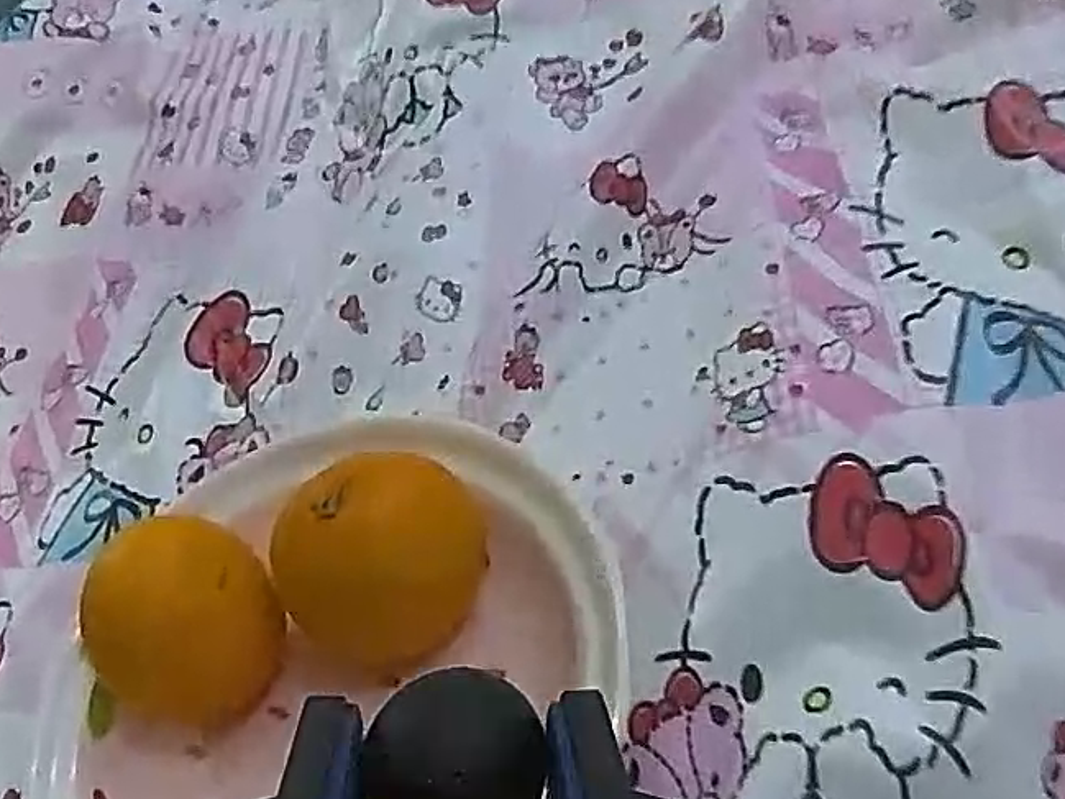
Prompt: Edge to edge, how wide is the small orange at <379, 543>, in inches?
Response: Roughly 2.4 in.

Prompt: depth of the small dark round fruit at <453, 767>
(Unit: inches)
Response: Depth: 4.5 in.

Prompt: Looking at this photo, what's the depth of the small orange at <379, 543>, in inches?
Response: Looks like 10.6 in.

